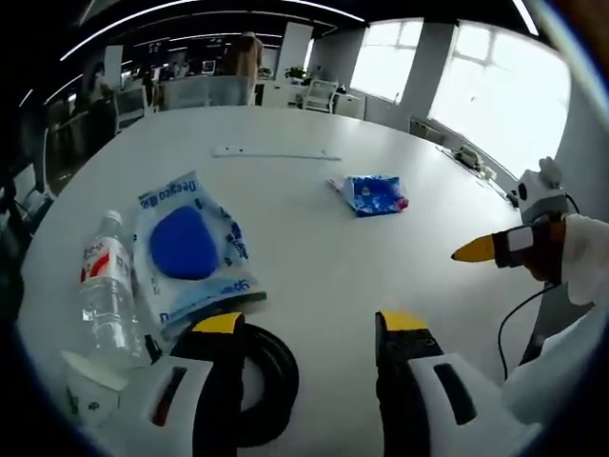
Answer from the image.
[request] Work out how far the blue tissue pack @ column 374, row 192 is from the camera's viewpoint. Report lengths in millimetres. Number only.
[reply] 347
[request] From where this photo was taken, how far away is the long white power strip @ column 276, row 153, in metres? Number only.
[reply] 0.412
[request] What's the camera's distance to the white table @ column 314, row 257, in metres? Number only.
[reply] 0.228
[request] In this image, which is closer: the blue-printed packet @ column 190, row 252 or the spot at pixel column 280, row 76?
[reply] blue-printed packet @ column 190, row 252
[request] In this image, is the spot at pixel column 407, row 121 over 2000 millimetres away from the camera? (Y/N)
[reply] N
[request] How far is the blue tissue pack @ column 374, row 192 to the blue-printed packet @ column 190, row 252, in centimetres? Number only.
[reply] 30.4
